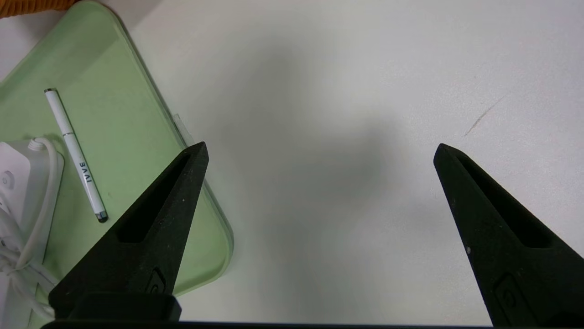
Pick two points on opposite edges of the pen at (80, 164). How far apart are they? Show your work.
Actual size ≈ 13.9 cm
Opposite edges: (49, 88), (104, 221)
Apparent size = √((104 - 49)² + (221 - 88)²) = 144 px
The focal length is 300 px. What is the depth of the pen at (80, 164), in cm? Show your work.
Depth = focal length · actual size / apparent size = 300 · 13.9 / 144 = 29.0 cm
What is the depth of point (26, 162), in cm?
27.3
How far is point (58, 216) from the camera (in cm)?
31.4
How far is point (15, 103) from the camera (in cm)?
31.0
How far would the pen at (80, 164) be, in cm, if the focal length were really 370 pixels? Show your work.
Depth = focal length · actual size / apparent size = 370 · 13.9 / 144 = 35.7 cm
